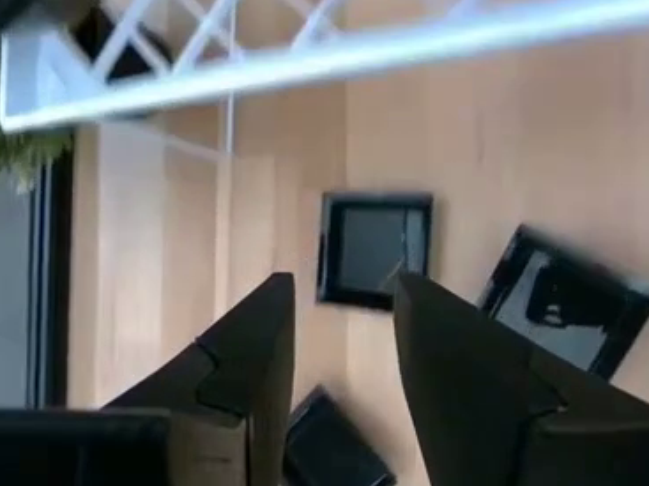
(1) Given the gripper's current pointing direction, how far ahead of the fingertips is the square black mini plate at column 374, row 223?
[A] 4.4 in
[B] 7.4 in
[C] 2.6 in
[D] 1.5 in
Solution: B
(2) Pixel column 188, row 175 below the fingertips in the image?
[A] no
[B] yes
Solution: A
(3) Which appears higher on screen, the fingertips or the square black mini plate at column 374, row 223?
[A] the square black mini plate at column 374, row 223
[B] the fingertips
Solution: A
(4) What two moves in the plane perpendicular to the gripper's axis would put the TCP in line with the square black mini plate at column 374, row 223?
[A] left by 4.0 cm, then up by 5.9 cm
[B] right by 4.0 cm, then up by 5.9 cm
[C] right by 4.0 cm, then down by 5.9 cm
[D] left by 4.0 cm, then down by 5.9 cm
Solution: C
